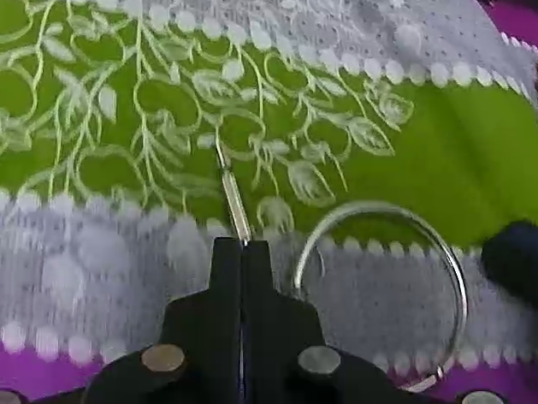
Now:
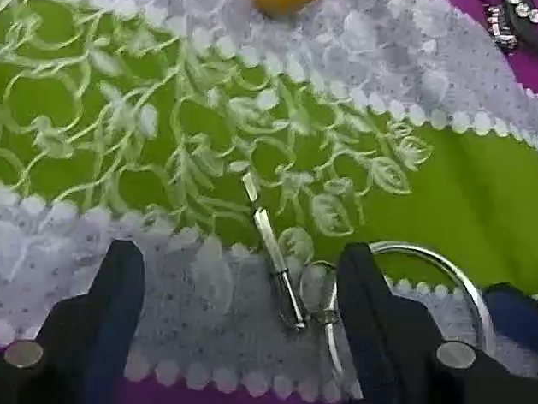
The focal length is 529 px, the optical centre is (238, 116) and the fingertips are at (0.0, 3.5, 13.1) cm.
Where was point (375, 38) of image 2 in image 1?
out of view
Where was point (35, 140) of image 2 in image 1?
out of view
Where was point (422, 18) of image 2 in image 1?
out of view
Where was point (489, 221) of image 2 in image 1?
[482, 174]
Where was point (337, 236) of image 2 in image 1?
[318, 203]
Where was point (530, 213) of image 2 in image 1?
[526, 164]
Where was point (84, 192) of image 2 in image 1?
[46, 180]
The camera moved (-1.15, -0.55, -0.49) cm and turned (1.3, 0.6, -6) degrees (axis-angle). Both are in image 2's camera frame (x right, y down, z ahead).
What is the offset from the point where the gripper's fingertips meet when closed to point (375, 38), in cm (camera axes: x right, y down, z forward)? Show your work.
Same point in image 1: out of view, so can't triangulate
Depth ≈ 19.7 cm
Right of the camera = (x - centre x) * depth / focal length = (375 - 238) * 19.7 / 529 = 5.1 cm
Down from the camera = (y - centre y) * depth / focal length = (38 - 116) * 19.7 / 529 = -2.9 cm
Offset = (right, down, depth) - fingertips = (5.1, -2.9, 19.7) - (0.0, 3.5, 13.1) = (5.1, -6.4, 6.6) cm
Between the fingers? no
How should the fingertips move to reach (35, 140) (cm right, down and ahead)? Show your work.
Same point in image 1: out of view, so can't triangulate
Depth ≈ 13.3 cm
Right of the camera ≈ -5.4 cm
Down from the camera ≈ 0.6 cm
Offset = (right, down, depth) - fingertips = (-5.4, 0.6, 13.3) - (0.0, 3.5, 13.1) = (-5.4, -2.9, 0.2) cm
Between the fingers? no
